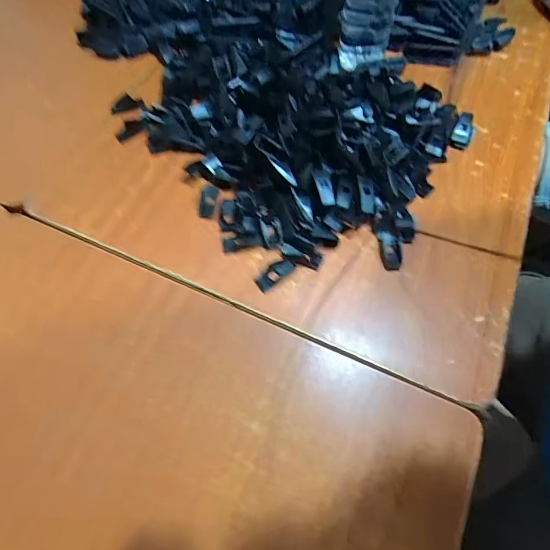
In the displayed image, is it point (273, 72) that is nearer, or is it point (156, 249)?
point (156, 249)

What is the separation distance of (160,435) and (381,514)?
18.3 cm

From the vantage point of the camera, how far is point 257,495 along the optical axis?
0.290 metres

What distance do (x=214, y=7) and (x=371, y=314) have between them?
46.1cm

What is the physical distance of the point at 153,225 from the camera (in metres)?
0.404

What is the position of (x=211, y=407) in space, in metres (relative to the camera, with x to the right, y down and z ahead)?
(-0.053, 0.112, 0.320)

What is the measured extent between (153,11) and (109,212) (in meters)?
0.328

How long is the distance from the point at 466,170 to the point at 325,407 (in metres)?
0.320

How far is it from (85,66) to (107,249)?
331mm

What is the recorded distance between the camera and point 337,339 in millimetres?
344

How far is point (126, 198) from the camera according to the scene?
42.0 centimetres

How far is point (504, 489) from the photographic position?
45.3cm

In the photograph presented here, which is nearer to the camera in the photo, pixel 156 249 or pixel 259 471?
pixel 259 471

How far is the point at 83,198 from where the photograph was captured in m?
0.416

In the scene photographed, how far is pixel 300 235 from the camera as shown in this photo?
383 mm

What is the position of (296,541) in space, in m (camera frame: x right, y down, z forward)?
(0.016, 0.195, 0.278)

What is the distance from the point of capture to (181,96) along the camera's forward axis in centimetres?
48.0

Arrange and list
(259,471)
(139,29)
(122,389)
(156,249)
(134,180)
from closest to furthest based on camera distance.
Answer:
1. (259,471)
2. (122,389)
3. (156,249)
4. (134,180)
5. (139,29)

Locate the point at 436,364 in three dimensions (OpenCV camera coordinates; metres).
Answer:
(0.141, 0.078, 0.331)

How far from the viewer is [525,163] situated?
45.1 centimetres

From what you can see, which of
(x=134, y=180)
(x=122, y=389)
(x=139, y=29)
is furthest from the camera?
(x=139, y=29)

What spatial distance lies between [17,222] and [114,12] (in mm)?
353

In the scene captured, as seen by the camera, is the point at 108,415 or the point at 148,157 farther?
the point at 148,157
